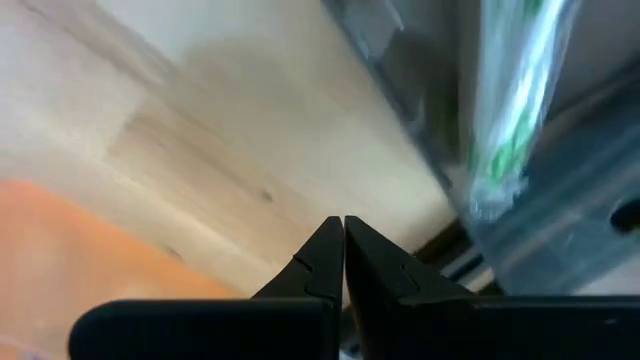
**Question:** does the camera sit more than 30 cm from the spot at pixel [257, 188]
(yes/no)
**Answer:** no

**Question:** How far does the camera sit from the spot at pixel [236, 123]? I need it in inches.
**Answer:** It's 5.5 in away.

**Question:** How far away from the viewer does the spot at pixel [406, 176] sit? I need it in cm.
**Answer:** It's 15.6 cm away.

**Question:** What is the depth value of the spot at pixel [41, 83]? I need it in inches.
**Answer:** Depth: 5.0 in.

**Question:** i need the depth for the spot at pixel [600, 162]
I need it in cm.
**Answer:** Maybe 13.3 cm.

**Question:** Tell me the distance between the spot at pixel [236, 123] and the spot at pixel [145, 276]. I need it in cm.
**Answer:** About 9.5 cm.

